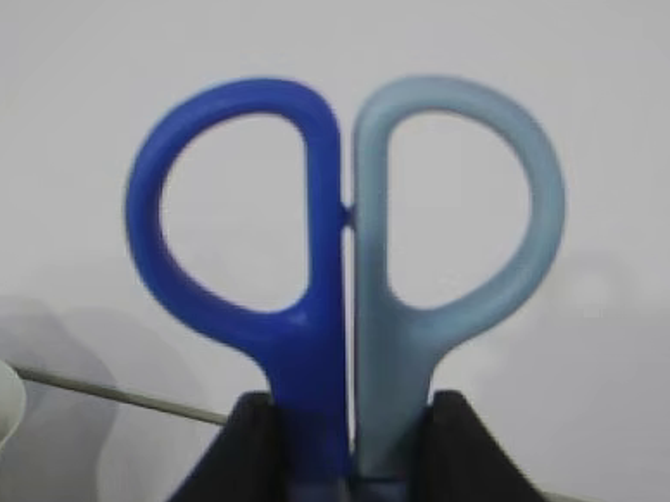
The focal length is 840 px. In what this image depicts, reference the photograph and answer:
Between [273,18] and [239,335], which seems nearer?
[239,335]

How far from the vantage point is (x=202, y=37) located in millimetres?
518

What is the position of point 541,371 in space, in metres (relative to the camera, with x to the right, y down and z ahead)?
(0.071, 0.042, 0.292)

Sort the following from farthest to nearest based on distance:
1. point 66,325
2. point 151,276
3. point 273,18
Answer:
point 273,18, point 66,325, point 151,276

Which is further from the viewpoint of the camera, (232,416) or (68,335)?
(68,335)

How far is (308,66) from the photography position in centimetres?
46.1

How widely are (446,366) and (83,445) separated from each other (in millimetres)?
147

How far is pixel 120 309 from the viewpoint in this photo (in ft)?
1.254

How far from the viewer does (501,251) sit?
0.332m

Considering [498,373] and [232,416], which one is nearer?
[232,416]

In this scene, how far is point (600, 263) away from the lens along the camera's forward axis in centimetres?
31.4

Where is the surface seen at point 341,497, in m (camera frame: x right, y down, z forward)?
(0.001, 0.034, 0.116)

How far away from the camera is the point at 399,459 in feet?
0.377

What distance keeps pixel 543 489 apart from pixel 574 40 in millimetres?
228

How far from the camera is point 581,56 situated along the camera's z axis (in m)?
0.394

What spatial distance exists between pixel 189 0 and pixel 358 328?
0.488m

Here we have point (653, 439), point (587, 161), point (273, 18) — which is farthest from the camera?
point (273, 18)

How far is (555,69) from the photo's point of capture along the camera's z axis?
393 mm

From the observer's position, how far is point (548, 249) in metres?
0.107

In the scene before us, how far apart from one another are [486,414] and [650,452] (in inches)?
2.10

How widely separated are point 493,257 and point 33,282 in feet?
0.733

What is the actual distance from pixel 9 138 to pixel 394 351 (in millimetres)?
456

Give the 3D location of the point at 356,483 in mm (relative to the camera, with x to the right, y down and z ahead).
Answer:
(3, 32, 116)
